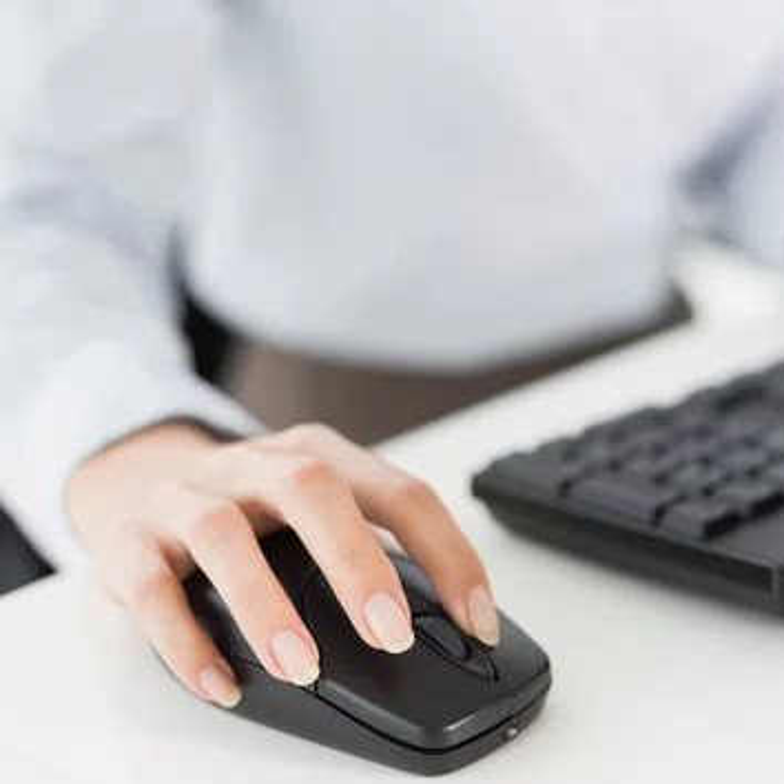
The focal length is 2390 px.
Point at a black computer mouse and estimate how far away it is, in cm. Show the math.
Location: (379, 685)
Endpoints: (193, 610), (534, 716)
Apparent span = √((534 - 193)² + (716 - 610)²) = 357 px
Physical span ≈ 10.0 cm
Distance from the camera = focal length · physical span / apparent span = 2390 · 10.0 / 357 = 66.9 cm
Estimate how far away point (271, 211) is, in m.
1.150
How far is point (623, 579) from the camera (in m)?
0.764
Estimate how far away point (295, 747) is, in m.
0.678
